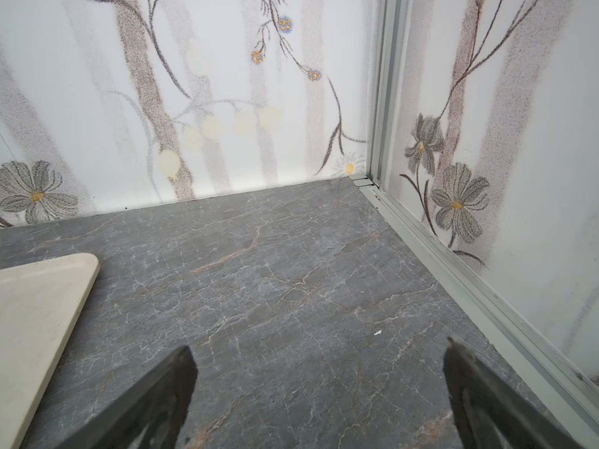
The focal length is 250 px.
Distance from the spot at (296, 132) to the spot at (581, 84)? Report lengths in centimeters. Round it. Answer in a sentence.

The vector from the spot at (581, 84) to the spot at (296, 132) has a length of 36 centimeters.

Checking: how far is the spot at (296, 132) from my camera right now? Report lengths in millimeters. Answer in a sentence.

In this image, the depth of the spot at (296, 132) is roughly 461 millimeters.

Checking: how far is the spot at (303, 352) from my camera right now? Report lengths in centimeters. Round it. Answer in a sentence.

The spot at (303, 352) has a depth from the camera of 22 centimeters.

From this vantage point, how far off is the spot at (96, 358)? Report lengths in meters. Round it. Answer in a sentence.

Seen from the camera, the spot at (96, 358) lies at a depth of 0.24 meters.

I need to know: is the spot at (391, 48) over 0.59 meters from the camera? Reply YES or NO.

NO.

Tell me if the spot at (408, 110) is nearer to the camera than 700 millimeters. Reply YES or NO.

YES.

